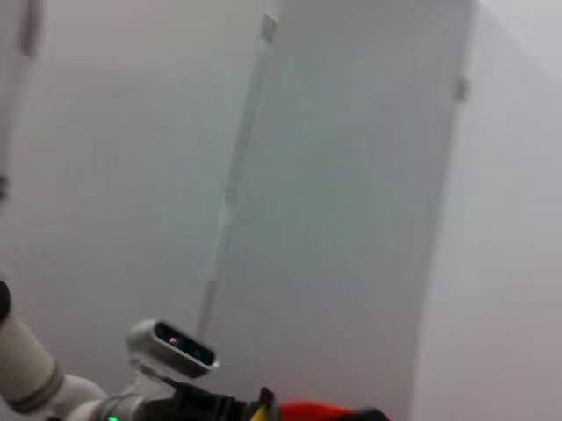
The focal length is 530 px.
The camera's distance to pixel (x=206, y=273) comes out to 81.2 centimetres.
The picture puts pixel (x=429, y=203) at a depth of 96.1 centimetres.
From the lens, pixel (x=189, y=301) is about 79.9 centimetres away.
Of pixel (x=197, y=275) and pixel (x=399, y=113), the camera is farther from pixel (x=399, y=113).
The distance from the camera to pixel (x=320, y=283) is 87.2 centimetres.
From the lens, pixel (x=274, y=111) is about 88.3 centimetres away.
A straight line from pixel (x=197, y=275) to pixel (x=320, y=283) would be 20.2 centimetres long.
